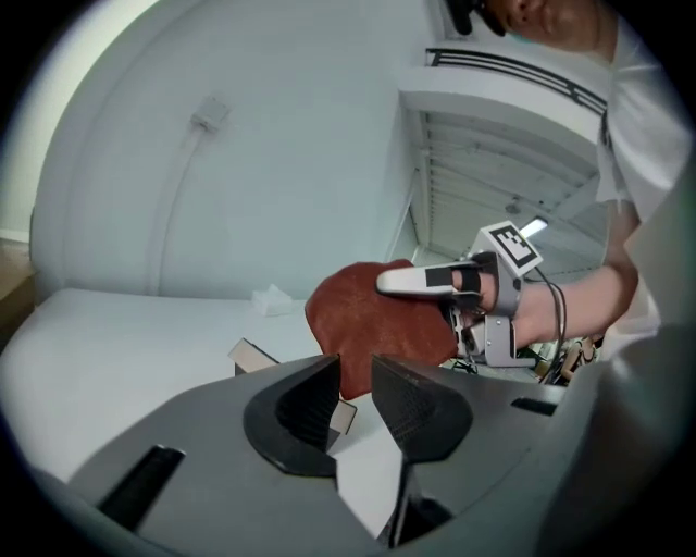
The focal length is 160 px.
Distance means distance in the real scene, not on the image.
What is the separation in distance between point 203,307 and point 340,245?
2.671 feet

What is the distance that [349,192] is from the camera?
2.947ft

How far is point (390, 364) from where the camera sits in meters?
0.096

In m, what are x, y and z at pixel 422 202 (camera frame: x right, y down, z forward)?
(1.269, -1.319, 2.580)

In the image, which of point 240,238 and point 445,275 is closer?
point 445,275

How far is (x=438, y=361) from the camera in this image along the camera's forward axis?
0.131 m

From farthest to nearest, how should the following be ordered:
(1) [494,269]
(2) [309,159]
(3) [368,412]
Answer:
(2) [309,159], (3) [368,412], (1) [494,269]

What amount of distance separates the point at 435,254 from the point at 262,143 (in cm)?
559.1

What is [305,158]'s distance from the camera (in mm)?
556

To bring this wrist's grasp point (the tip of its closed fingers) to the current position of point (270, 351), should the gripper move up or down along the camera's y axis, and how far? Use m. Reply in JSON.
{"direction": "down", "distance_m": 0.104}

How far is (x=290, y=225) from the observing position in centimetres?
64.5

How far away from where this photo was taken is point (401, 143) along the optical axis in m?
1.202

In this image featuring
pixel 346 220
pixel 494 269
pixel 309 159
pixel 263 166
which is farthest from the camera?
pixel 346 220

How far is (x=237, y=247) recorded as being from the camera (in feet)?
1.576

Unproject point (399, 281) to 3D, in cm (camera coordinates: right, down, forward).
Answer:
(5.0, 0.3, 16.1)

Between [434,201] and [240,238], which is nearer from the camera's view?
[240,238]

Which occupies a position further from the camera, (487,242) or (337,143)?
(337,143)

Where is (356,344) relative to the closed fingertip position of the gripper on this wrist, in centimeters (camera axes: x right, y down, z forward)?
(-0.2, 0.9, 3.9)

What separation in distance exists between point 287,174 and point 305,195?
122 mm

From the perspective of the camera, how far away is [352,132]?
2.265 ft

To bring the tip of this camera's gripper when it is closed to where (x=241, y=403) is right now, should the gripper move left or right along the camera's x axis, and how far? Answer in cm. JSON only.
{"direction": "left", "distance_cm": 5.0}

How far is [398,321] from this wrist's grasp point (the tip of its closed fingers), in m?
0.062

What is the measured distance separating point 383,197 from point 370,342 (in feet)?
4.637

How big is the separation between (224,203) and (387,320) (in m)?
0.540

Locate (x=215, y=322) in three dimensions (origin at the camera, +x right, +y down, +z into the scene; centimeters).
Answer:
(-31.5, 10.4, 31.8)

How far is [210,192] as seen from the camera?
1.133 feet

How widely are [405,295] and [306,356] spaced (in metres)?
0.291
